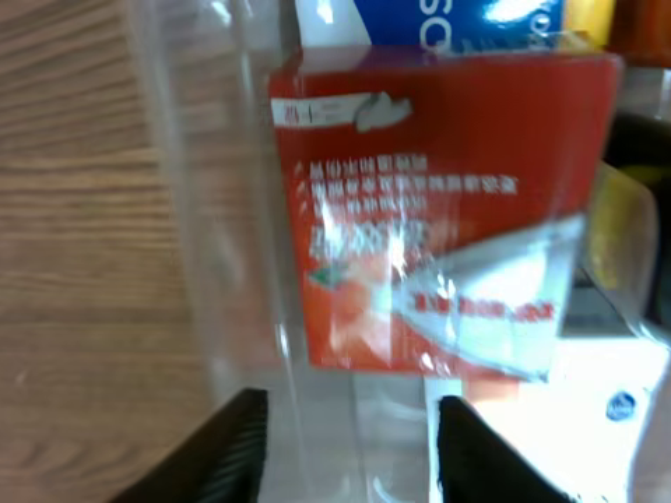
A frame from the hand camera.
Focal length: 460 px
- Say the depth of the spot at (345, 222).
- 107 mm
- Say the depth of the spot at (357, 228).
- 107 mm
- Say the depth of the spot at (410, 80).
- 90 mm
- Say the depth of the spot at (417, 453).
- 227 mm
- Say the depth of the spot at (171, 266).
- 201 mm
